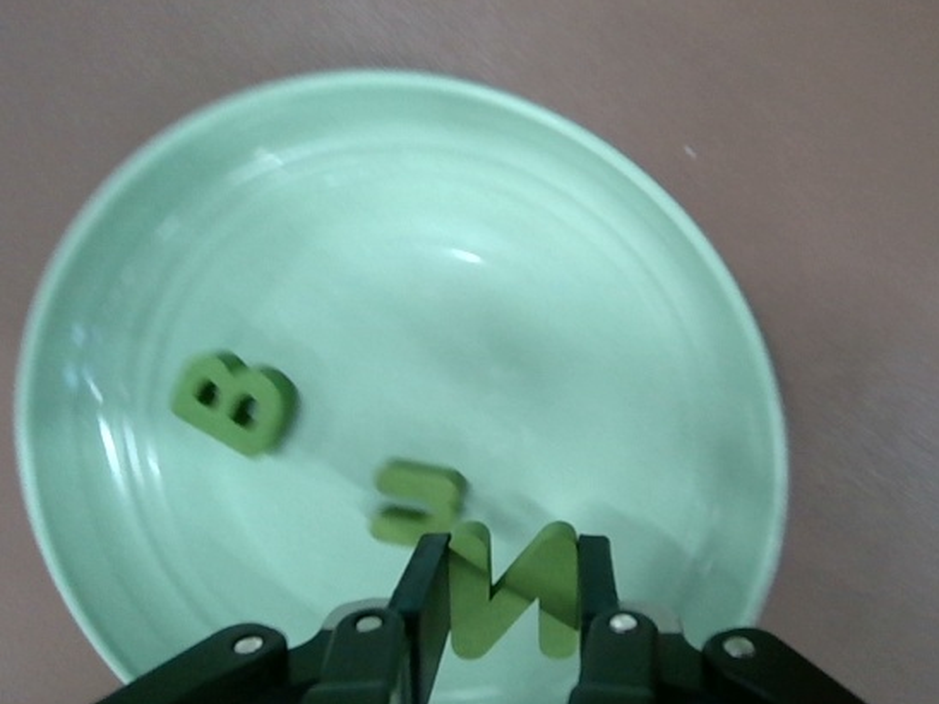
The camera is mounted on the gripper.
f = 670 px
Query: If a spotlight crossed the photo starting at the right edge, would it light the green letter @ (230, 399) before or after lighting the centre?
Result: after
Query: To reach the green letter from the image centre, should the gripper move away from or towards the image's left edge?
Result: towards
